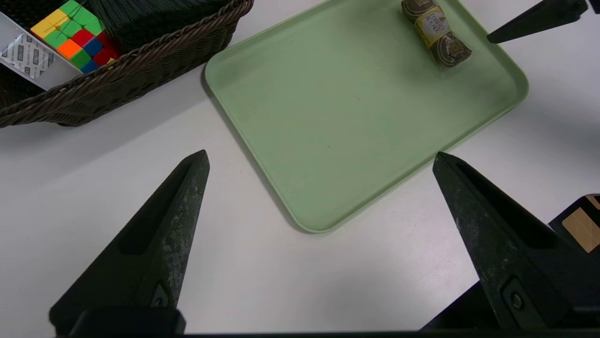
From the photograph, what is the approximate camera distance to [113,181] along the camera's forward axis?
1.164ft

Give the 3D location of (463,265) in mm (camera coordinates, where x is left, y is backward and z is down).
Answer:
(-192, -351, 110)

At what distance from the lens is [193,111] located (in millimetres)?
385

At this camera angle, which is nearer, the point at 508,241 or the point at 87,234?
the point at 508,241

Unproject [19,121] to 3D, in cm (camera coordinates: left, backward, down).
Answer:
(25.0, -26.7, -4.4)

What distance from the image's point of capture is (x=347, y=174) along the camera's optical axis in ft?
1.216

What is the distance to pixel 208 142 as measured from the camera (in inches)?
14.73

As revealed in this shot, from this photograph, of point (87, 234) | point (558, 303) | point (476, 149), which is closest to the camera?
point (558, 303)

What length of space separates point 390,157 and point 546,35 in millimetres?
324

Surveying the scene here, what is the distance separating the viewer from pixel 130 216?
345mm

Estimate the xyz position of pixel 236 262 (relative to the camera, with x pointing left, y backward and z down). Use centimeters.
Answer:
(7.1, -33.8, 10.2)

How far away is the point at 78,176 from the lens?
0.354 metres

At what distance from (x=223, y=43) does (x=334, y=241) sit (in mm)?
281

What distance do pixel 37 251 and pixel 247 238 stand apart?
23.0 centimetres

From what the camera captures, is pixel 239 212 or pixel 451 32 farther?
pixel 451 32

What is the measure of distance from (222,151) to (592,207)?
1.542 feet

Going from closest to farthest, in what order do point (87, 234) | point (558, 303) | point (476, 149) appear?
point (558, 303), point (87, 234), point (476, 149)

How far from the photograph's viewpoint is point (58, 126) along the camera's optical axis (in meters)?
0.369

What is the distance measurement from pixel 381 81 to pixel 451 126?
0.360 ft

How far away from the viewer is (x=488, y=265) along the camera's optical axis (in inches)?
3.57

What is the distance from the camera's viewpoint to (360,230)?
0.355 m

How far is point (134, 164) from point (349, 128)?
268 mm

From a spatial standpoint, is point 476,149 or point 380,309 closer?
point 380,309
